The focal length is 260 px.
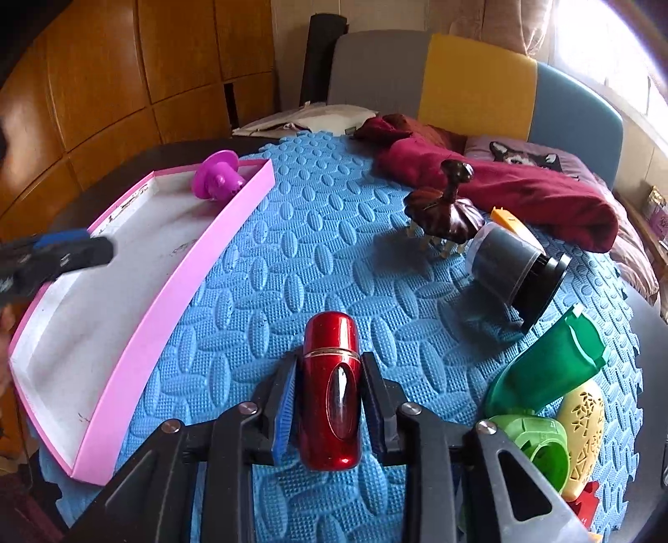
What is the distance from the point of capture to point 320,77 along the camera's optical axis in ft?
2.62

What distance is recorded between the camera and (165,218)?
225 mm

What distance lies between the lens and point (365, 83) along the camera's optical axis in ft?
2.28

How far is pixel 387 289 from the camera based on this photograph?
6.30 inches

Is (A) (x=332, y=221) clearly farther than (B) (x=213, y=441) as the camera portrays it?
Yes

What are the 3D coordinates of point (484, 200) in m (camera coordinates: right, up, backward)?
(0.162, 0.094, -0.217)

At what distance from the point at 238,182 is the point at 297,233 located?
0.258ft

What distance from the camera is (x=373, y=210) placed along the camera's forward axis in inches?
8.56

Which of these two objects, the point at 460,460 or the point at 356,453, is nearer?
the point at 460,460

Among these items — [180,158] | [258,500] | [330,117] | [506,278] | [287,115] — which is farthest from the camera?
[287,115]

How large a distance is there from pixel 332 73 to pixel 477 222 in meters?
0.99

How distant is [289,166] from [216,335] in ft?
0.77

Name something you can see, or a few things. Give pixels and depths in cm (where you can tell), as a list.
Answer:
- glossy dark brown figurine (443, 209): 15.7 cm
- pink tray (175, 293): 13.3 cm
- blue foam mat (317, 259): 17.8 cm
- cream pierced shell (585, 422)
- green plastic container (551, 368)
- black cap (514, 272): 12.0 cm

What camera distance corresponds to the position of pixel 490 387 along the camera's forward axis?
0.11m

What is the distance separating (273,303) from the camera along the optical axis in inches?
6.09

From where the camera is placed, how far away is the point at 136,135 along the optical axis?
628 millimetres

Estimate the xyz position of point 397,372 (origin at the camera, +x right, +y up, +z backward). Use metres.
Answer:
(0.036, -0.042, -0.125)

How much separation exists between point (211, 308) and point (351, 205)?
14.9 centimetres
